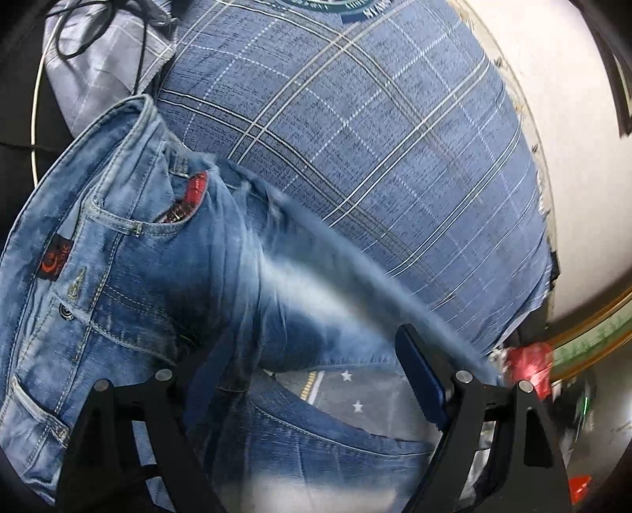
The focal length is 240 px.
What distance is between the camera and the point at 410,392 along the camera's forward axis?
332 millimetres

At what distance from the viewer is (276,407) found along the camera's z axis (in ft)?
0.583

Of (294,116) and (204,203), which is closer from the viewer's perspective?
(204,203)

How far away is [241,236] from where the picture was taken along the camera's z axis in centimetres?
19.6

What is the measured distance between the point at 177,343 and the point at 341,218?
255 millimetres

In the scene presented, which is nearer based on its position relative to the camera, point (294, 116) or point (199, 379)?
point (199, 379)

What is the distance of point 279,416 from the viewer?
0.573ft

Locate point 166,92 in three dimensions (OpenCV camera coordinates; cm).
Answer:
(-18.1, -20.4, 20.0)

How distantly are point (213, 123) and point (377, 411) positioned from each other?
411 millimetres

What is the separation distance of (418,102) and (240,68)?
22.1 cm

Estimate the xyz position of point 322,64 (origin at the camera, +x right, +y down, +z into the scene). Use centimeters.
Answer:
(0.9, -22.4, 20.9)

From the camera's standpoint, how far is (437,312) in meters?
0.465

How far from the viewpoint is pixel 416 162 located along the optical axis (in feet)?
0.949

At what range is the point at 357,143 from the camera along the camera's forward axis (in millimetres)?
269

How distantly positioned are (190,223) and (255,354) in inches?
4.76

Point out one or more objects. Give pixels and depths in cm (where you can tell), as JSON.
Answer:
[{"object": "grey star-print sheet", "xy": [351, 390], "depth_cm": 25.1}, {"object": "white wall", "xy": [572, 138]}, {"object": "blue plaid bedspread", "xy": [355, 138], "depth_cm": 26.6}, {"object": "grey plaid pillow", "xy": [98, 67]}]

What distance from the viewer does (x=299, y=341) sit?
0.211m
